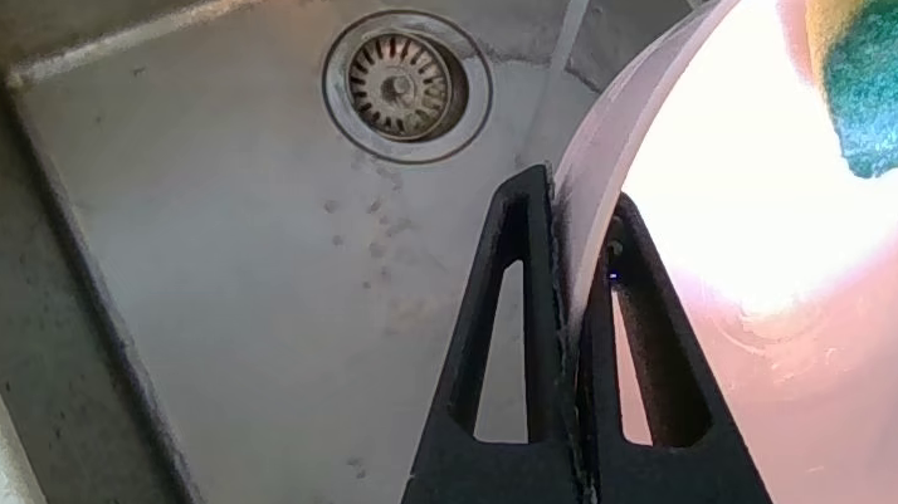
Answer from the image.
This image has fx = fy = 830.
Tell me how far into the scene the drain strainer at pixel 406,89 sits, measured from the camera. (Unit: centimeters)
About 56.2cm from the camera.

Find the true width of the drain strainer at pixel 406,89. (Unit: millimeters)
Maybe 114mm.

